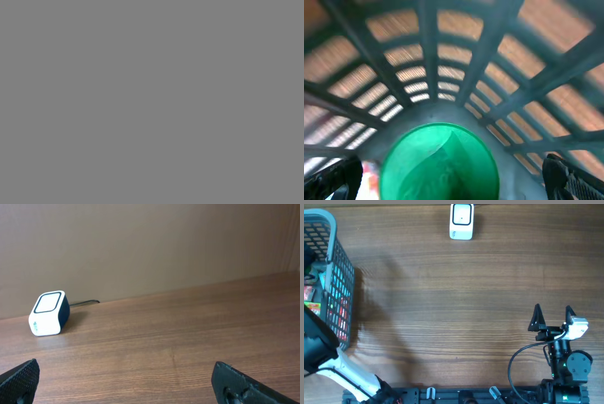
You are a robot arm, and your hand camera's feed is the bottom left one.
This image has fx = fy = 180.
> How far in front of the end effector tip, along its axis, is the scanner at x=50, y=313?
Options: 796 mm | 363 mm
363 mm
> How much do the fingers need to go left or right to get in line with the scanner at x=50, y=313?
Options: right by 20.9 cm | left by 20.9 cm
left by 20.9 cm
